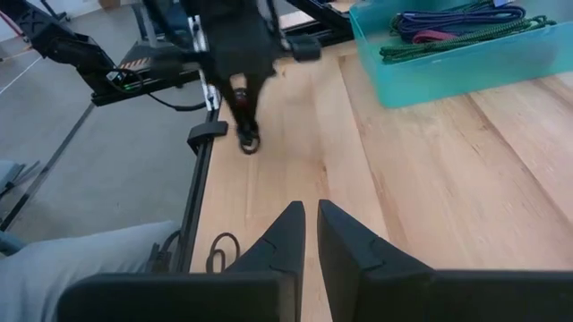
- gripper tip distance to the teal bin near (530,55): 13.9 inches
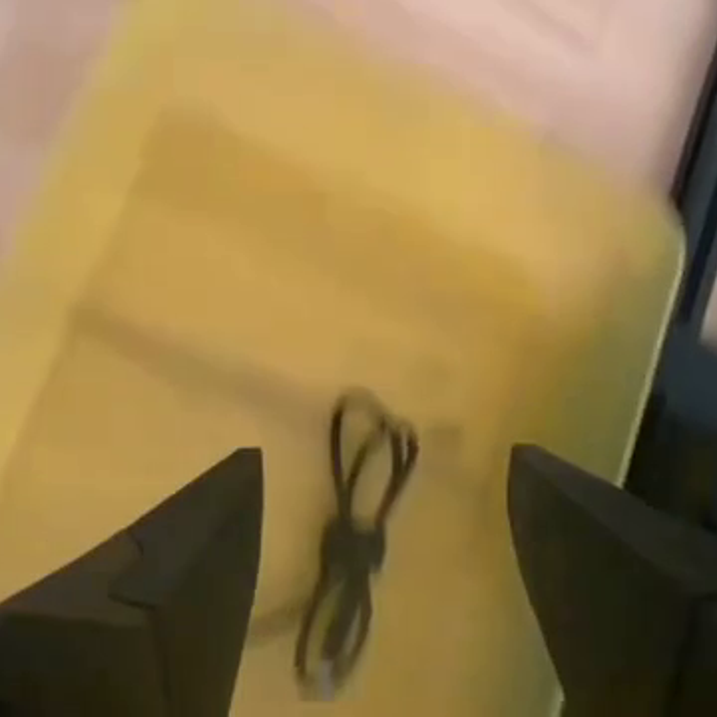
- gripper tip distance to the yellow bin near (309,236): 6.4 inches
